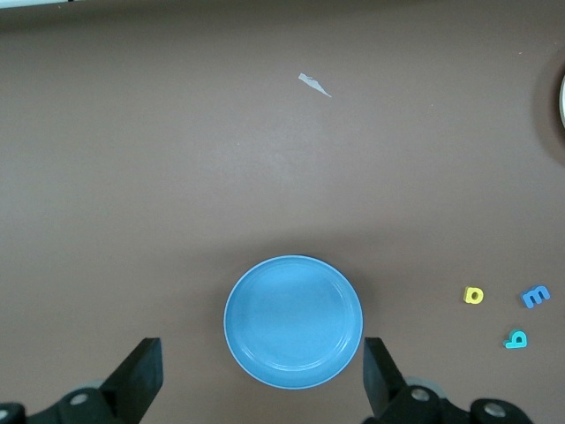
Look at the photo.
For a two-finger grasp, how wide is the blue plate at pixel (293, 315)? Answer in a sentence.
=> I'd estimate 196 mm.
